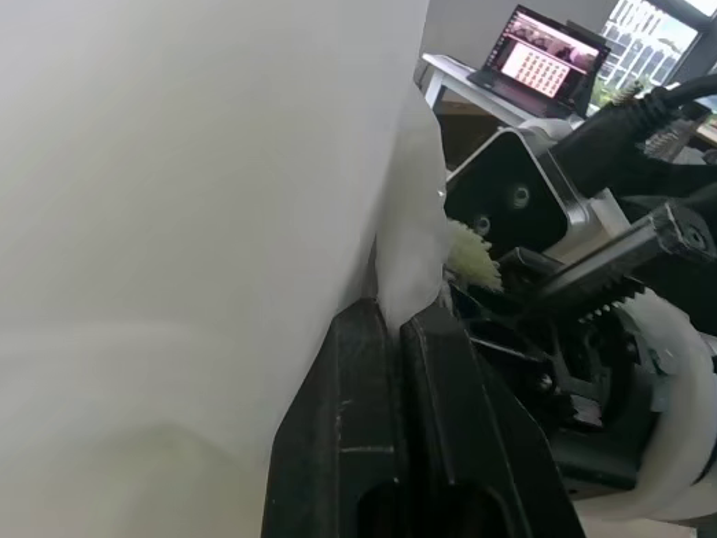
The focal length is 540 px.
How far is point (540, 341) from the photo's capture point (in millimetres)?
119

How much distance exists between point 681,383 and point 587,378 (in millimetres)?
30

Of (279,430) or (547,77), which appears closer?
(279,430)

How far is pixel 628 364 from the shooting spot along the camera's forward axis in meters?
0.126

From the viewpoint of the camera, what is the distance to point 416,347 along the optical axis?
69mm

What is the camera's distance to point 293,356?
7.7cm

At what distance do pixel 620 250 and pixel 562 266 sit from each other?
0.051 feet

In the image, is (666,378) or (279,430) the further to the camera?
(666,378)

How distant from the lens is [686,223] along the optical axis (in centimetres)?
10.4

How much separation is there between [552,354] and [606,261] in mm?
22

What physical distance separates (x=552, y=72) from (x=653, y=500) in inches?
52.92

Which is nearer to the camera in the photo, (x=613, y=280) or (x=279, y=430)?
(x=279, y=430)

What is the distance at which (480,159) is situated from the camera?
0.145 m

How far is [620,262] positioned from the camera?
0.358 ft

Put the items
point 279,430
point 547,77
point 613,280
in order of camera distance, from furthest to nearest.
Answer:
point 547,77 > point 613,280 > point 279,430

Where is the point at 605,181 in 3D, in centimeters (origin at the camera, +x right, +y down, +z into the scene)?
(6.0, -2.1, 13.5)

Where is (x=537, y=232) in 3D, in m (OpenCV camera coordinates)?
(0.044, -0.009, 0.136)

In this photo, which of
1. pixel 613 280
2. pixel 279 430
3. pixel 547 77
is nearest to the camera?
pixel 279 430

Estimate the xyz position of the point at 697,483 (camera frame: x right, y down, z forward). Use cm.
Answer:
(8.5, 5.4, 13.6)

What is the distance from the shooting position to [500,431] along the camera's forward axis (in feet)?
0.197

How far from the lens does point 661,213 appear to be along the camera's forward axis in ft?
0.339

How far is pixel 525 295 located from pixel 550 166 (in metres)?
0.036

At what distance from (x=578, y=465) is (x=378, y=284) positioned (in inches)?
2.83
